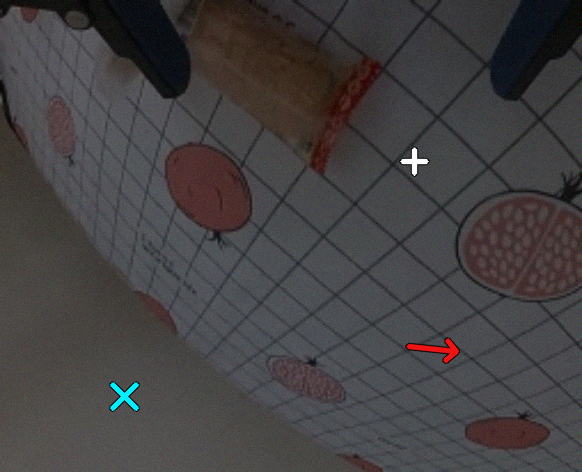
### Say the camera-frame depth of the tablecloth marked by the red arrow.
19.0cm

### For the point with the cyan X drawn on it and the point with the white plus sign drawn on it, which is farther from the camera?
the point with the cyan X drawn on it

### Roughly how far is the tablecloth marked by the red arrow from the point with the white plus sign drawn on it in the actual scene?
12.3cm

